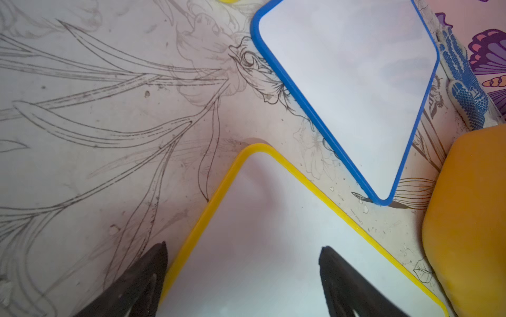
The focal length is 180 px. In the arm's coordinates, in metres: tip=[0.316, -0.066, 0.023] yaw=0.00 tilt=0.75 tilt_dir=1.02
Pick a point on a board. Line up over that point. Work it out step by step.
Board: pixel (245, 269)
Spot straight below the gripper: (232, 245)
Error right in the picture ≈ 0.009 m
Error up in the picture ≈ -0.014 m
Picture right, in the arm's axes = (cos(yaw), sin(yaw)) = (cos(0.00), sin(0.00)) = (1.000, 0.000)
Picture up, in the arm's axes = (-sin(yaw), cos(yaw)) = (0.000, 1.000)
Move = error right · picture right + error up · picture up = 0.009 · (1.000, 0.000) + (-0.014) · (0.000, 1.000) = (0.009, -0.014) m
New position = tip + move = (0.316, -0.066) + (0.009, -0.014) = (0.325, -0.080) m
Distance to move = √(0.009² + (-0.014)²) = 0.017 m
Lined up already (within 0.02 m)? 0.017 < 0.02, so yes
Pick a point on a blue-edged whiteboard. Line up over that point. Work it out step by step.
Blue-edged whiteboard: pixel (352, 54)
Spot straight below the gripper: (232, 245)
Error right in the picture ≈ 0.131 m
Error up in the picture ≈ 0.161 m
Picture right, in the arm's axes = (cos(yaw), sin(yaw)) = (cos(0.00), sin(0.00)) = (1.000, 0.000)
Picture up, in the arm's axes = (-sin(yaw), cos(yaw)) = (0.000, 1.000)
Move = error right · picture right + error up · picture up = 0.131 · (1.000, 0.000) + 0.161 · (0.000, 1.000) = (0.131, 0.161) m
New position = tip + move = (0.316, -0.066) + (0.131, 0.161) = (0.447, 0.095) m
Distance to move = √(0.131² + 0.161²) = 0.208 m
Lined up already (within 0.02 m)? 0.208 ≥ 0.02, so no
